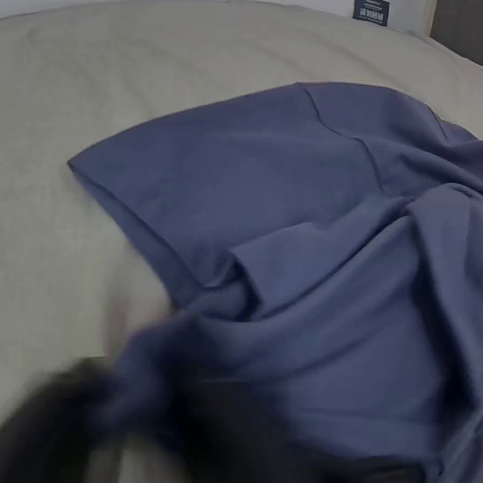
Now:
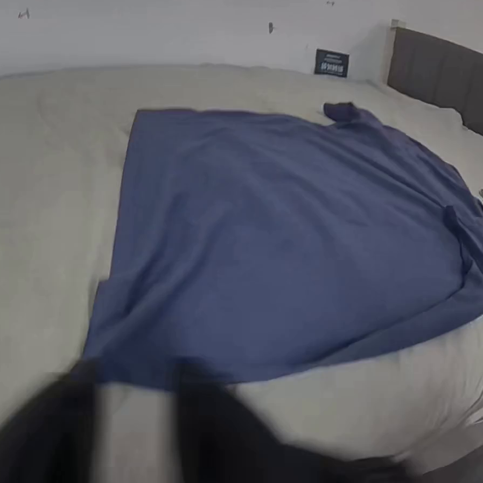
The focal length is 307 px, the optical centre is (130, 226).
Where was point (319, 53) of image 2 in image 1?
out of view
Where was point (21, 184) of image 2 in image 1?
out of view
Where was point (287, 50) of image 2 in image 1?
out of view
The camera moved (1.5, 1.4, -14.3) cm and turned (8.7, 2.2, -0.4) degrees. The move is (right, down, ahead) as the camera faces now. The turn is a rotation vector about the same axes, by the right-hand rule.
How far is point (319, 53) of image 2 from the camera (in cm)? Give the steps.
Same point in image 1: out of view, so can't triangulate
Estimated depth ≈ 100.8 cm
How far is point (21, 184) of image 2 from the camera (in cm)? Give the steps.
Same point in image 1: out of view, so can't triangulate
Estimated depth ≈ 38.9 cm
